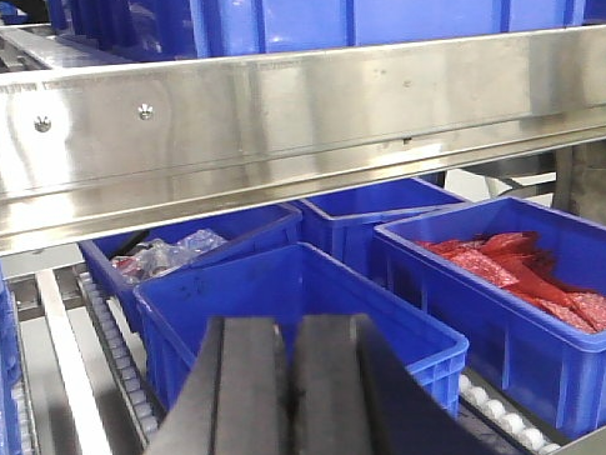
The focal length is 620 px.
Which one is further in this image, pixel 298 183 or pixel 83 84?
pixel 298 183

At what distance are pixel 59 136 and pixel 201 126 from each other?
0.290 feet

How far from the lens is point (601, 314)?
0.973 meters

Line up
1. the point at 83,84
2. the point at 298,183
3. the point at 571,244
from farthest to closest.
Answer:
the point at 571,244 → the point at 298,183 → the point at 83,84

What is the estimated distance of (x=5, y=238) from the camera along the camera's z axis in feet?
1.191

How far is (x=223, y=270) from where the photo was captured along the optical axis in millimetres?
966

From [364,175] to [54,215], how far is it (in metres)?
0.226

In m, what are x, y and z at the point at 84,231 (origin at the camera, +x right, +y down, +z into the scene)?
(-0.138, 0.003, 0.386)

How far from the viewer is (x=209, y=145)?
405mm

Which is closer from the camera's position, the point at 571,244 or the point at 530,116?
the point at 530,116

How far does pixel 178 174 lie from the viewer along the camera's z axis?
1.316 ft

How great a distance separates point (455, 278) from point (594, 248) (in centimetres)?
25.8

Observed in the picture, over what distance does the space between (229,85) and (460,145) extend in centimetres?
21.6

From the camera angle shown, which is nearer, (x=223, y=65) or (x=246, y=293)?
(x=223, y=65)

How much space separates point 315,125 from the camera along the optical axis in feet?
1.447

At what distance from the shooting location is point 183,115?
0.389 metres

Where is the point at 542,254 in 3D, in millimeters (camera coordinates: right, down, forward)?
(397, 43, 1047)

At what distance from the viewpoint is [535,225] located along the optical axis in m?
1.075

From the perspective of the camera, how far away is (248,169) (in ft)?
1.397

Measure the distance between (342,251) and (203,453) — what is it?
0.957 metres

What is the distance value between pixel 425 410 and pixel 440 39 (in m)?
0.435

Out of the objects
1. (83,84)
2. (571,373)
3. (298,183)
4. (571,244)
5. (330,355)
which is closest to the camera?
(330,355)

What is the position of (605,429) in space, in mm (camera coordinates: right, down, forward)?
(408, 272, 873)
